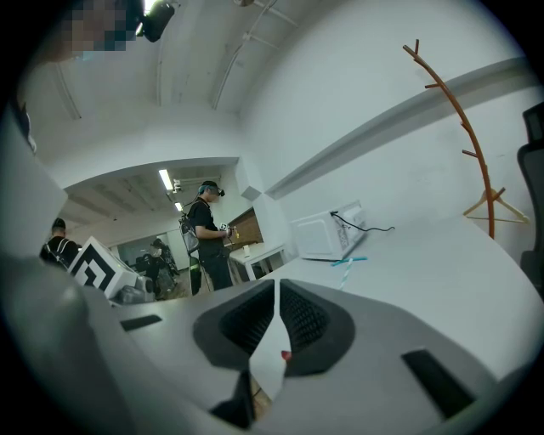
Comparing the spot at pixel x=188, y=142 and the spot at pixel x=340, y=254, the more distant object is the spot at pixel x=188, y=142.
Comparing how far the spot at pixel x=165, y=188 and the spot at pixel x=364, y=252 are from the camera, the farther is the spot at pixel x=165, y=188.
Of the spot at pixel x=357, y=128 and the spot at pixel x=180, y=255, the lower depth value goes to the spot at pixel x=357, y=128.
